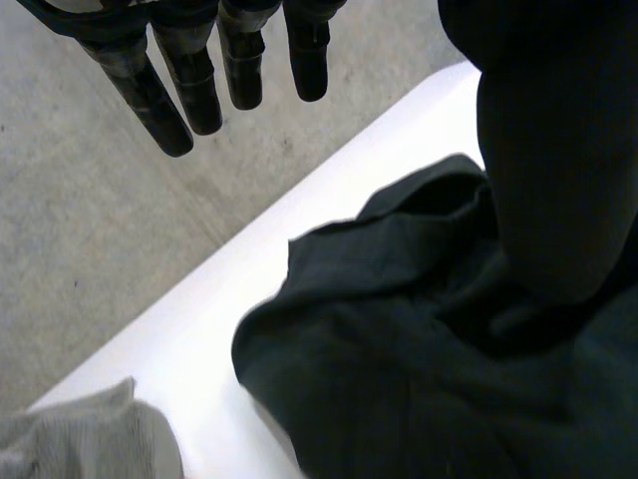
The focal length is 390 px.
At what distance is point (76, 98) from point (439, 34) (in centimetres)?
79.4

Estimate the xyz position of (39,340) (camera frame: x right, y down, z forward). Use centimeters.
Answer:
(-40.4, 14.1, 55.9)

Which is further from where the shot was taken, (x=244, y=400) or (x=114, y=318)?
(x=114, y=318)

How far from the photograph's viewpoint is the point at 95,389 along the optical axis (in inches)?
19.36

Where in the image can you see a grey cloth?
(79, 443)

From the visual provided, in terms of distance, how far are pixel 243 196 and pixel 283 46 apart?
28.6cm

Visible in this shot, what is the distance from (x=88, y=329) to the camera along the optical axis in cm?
59.1

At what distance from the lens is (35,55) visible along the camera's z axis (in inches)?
20.54

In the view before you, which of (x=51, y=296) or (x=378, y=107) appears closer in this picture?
(x=51, y=296)

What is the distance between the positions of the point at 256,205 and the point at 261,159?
8.4 centimetres

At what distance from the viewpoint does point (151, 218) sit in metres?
0.62

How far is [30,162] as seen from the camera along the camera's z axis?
1.741 feet

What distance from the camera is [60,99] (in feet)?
1.78

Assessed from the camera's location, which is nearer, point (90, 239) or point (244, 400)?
point (244, 400)

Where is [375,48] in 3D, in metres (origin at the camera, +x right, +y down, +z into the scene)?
(0.118, -0.416, 0.832)

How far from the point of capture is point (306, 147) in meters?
0.77

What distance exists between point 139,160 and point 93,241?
0.14 m

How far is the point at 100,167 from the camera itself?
0.58 metres
